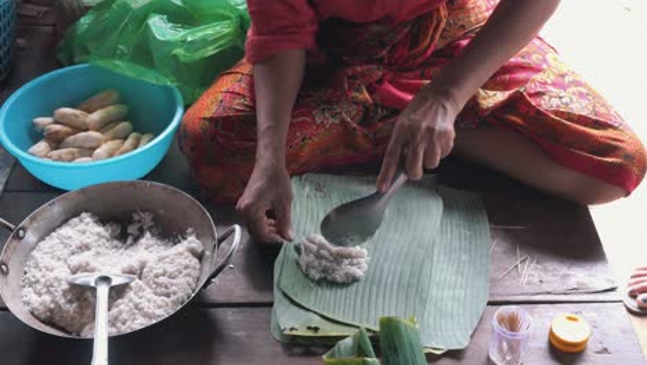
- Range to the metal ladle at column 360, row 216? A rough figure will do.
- The metal ladle at column 360, row 216 sits about 57 inches away.
